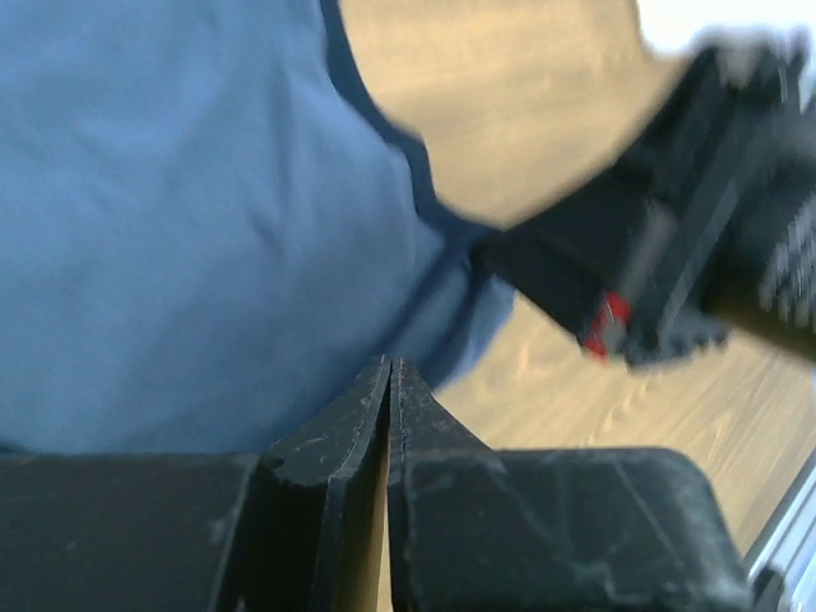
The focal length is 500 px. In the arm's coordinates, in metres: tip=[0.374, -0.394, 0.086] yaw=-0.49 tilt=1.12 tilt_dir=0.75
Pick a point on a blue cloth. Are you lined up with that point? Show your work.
Blue cloth: pixel (225, 232)
Going straight down, the gripper lands at: (307, 370)
Offset right in the picture ≈ -0.035 m
Offset up in the picture ≈ 0.051 m
Picture right, in the arm's axes = (cos(yaw), sin(yaw)) = (cos(-0.49), sin(-0.49)) = (0.882, -0.471)
Picture up, in the arm's axes = (-sin(yaw), cos(yaw)) = (0.471, 0.882)
Move = offset right × picture right + offset up × picture up = -0.035 × (0.882, -0.471) + 0.051 × (0.471, 0.882) = (-0.007, 0.061) m
Target = tip + move = (0.374, -0.394) + (-0.007, 0.061) = (0.367, -0.333) m
Length of the move = √((-0.007)² + 0.061²) = 0.061 m
Lined up (within 0.02 m)? 0.061 ≥ 0.02, so no
